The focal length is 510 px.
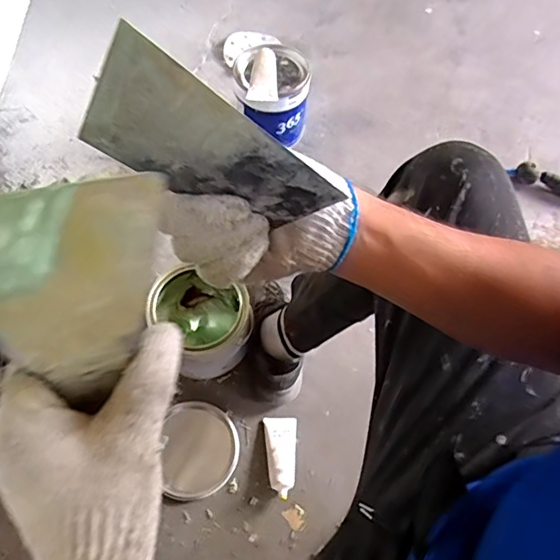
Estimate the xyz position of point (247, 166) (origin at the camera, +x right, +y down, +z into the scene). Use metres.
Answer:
(-0.017, -0.058, 0.264)

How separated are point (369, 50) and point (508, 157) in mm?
437

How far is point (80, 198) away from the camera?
7.96 inches

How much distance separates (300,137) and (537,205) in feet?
1.699

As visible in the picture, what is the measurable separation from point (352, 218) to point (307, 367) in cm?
59.1

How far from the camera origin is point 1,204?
0.645 feet

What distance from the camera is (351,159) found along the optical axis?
1134 mm

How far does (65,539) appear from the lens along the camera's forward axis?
22.4 centimetres

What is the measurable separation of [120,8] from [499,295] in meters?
1.357

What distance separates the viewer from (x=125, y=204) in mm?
207

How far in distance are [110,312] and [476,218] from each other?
0.399m

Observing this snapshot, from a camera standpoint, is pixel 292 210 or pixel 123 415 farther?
pixel 292 210

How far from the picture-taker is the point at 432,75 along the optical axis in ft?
4.132

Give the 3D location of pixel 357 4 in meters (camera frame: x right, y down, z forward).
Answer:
(0.213, -0.751, 1.404)

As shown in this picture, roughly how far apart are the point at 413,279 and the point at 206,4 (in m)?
1.275

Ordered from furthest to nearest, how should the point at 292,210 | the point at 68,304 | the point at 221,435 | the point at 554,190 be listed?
the point at 554,190 → the point at 221,435 → the point at 292,210 → the point at 68,304

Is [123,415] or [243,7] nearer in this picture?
[123,415]

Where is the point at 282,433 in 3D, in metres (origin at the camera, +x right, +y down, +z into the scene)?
(0.004, 0.248, 0.832)

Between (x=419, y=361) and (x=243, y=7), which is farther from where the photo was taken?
(x=243, y=7)

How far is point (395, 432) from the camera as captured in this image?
47.6 centimetres

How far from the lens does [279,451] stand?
818mm

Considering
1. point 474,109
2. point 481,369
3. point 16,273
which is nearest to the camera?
point 16,273

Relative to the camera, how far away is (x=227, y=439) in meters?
0.839
